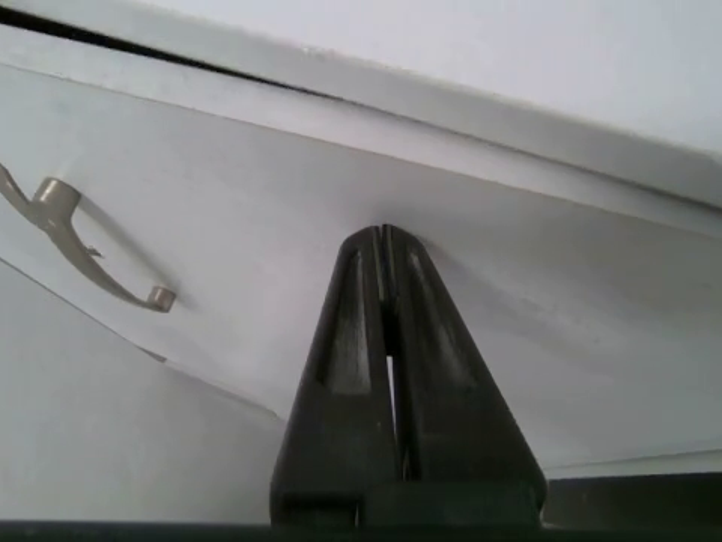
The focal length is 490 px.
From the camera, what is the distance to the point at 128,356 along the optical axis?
0.952 metres

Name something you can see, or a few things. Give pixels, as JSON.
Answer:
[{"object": "curved metal handle", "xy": [71, 240]}, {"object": "top board", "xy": [575, 91]}]

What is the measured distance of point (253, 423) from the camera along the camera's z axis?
0.928m

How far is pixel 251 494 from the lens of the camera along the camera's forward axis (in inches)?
34.59

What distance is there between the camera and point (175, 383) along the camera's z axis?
3.087 feet

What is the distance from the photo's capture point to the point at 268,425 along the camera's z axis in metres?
0.920
